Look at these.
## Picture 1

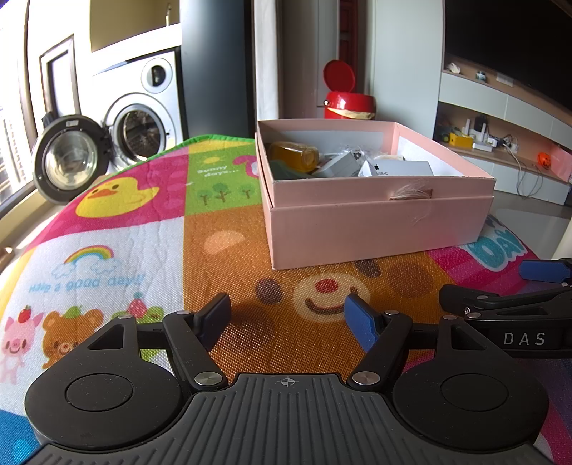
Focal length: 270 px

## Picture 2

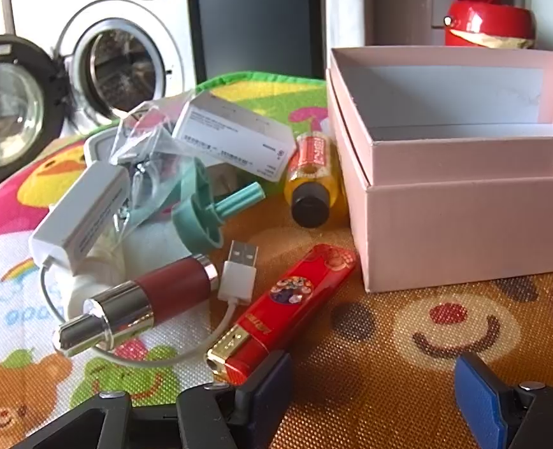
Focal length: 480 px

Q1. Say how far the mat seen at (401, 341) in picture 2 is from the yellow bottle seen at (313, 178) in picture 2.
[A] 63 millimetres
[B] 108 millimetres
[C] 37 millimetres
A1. B

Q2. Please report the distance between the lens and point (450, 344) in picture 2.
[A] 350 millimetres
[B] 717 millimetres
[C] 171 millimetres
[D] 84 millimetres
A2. C

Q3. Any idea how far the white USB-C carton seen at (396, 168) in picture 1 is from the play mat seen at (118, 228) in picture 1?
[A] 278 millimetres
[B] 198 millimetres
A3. A

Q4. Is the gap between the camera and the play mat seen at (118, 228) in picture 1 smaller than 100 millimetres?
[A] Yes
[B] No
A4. B

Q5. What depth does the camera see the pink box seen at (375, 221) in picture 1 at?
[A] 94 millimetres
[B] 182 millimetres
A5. B

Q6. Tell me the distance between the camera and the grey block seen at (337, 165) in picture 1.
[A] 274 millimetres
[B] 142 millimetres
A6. A

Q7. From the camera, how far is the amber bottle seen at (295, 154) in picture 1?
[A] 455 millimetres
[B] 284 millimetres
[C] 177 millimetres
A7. B

